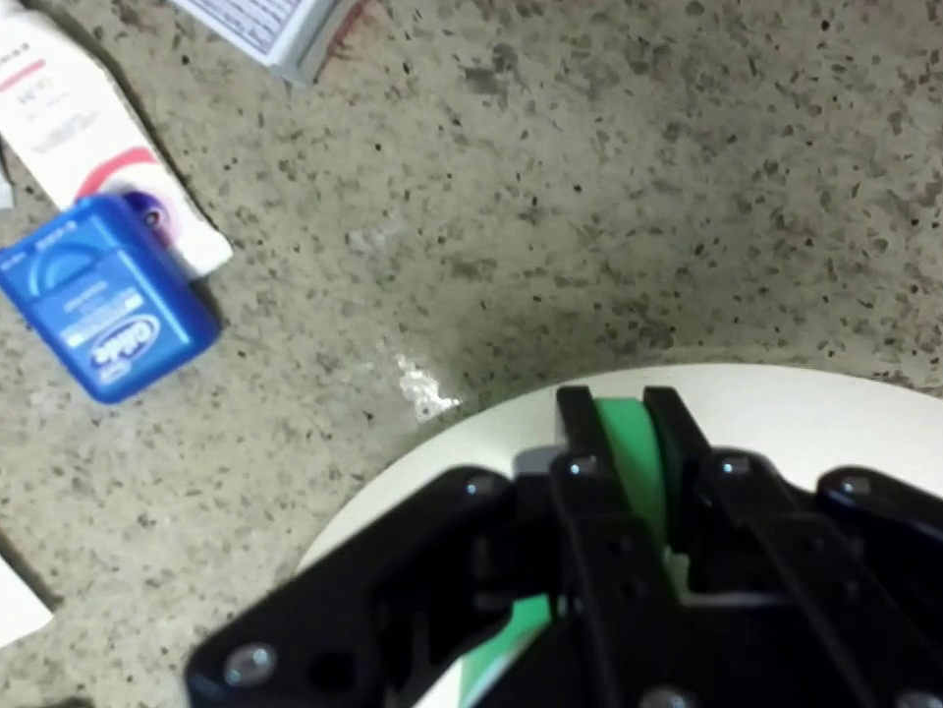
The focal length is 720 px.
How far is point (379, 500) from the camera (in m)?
0.221
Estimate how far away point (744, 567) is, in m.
0.104
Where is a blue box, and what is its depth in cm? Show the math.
Pixel: (91, 278)
Opposite edges: (49, 223), (163, 376)
Span in pixels = √((163 - 49)² + (376 - 223)²) = 191 px
True span ≈ 5.1 cm
Distance from the camera = focal length · true span / span in pixels = 720 · 5.1 / 191 = 19.2 cm
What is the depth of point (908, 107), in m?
0.200
